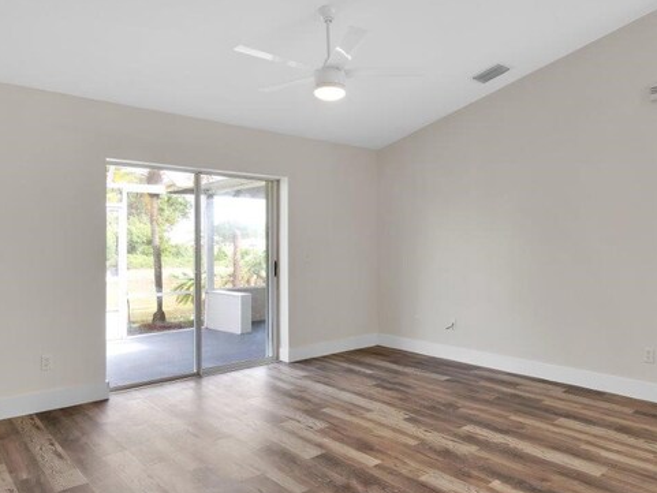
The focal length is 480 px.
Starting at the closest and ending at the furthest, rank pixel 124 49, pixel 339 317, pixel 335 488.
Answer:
pixel 335 488 → pixel 124 49 → pixel 339 317

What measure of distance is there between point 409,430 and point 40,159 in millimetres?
3766

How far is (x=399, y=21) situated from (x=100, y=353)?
12.7 feet

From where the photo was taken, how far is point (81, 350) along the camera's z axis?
445 cm

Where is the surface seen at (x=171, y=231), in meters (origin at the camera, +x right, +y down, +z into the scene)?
(-1.64, -0.16, 5.22)

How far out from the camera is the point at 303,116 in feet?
17.6

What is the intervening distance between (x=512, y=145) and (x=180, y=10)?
348cm

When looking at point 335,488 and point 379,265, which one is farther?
point 379,265

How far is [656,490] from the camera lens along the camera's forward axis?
8.31 ft

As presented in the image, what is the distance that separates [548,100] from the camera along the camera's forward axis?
4769 millimetres

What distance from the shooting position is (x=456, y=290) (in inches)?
222

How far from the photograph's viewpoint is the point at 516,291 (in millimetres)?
5024

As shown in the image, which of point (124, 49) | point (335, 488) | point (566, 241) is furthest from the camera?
point (566, 241)

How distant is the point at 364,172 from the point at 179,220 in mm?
2567

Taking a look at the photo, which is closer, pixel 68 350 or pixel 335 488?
pixel 335 488

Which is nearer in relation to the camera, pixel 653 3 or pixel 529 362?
pixel 653 3

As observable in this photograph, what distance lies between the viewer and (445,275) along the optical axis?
5.78m

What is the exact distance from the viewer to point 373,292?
21.8ft

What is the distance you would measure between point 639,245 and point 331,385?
3.15 meters

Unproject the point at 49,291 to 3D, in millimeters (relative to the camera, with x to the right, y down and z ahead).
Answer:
(-2363, 387, 4314)

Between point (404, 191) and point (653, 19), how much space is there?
3.19 metres

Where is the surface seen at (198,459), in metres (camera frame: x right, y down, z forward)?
(-0.84, 1.39, 3.19)

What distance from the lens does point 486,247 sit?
17.5ft
